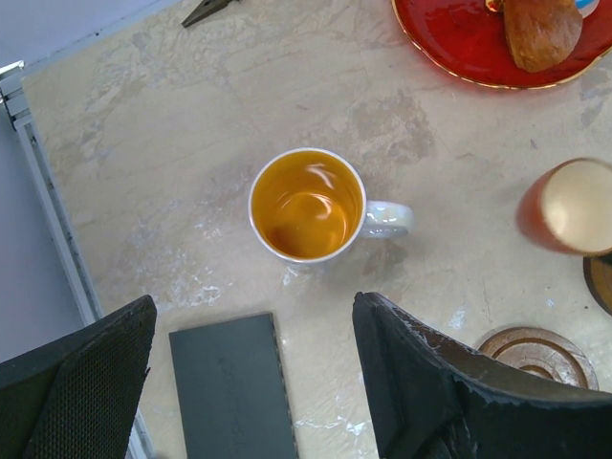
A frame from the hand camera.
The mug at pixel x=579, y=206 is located 23.9 cm from the end effector's fingertips.
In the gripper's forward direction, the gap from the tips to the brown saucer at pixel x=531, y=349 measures 9.2 cm.
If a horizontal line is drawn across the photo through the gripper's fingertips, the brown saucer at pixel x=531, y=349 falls below it.
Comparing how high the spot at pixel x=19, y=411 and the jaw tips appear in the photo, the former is lower.
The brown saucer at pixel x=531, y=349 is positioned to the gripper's right.
